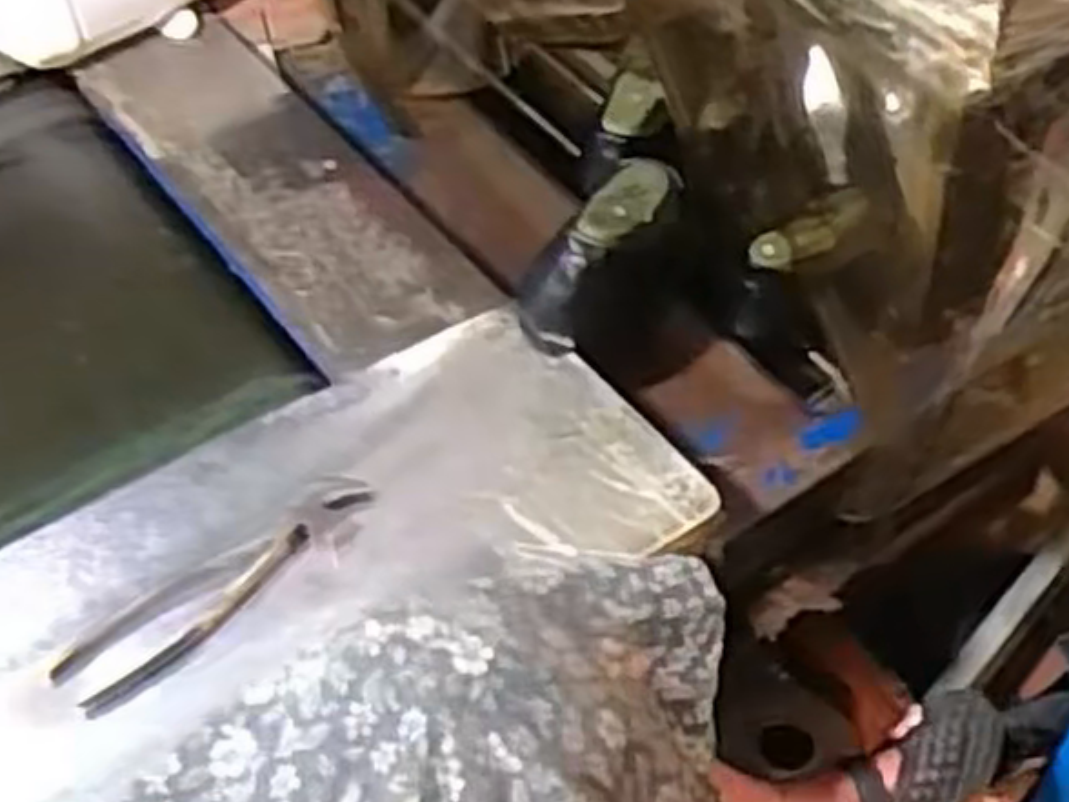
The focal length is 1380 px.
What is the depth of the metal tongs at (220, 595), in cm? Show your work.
Edges: (60, 686), (365, 484)
Real size ≈ 20.6 cm
Apparent size = sqrt((365 - 60)^2 + (686 - 484)^2) = 366 px
Depth = focal length * real size / apparent size = 1380 * 20.6 / 366 = 77.7 cm
